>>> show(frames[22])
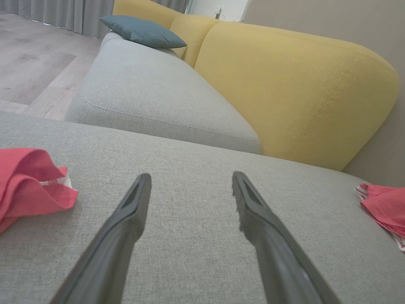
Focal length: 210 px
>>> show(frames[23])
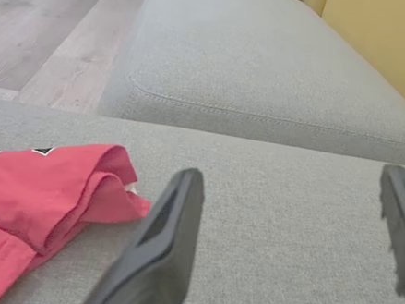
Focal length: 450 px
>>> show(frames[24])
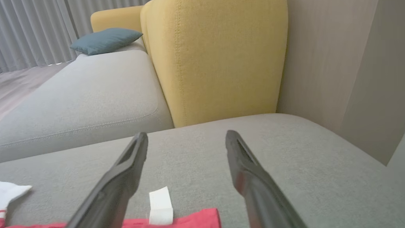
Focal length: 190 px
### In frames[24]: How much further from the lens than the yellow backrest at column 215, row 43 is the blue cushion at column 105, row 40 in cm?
100.1 centimeters

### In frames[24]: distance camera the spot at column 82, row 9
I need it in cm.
296.2 centimeters

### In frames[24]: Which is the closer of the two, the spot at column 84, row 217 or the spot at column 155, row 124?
the spot at column 84, row 217

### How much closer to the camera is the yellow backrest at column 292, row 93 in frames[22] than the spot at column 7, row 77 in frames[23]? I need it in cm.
70.5 centimeters

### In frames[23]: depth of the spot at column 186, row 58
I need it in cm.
72.4 centimeters

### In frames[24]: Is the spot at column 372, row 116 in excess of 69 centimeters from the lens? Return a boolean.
false

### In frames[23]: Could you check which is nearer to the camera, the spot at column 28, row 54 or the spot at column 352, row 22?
the spot at column 352, row 22

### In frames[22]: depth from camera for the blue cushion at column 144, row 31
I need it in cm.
139.1 centimeters

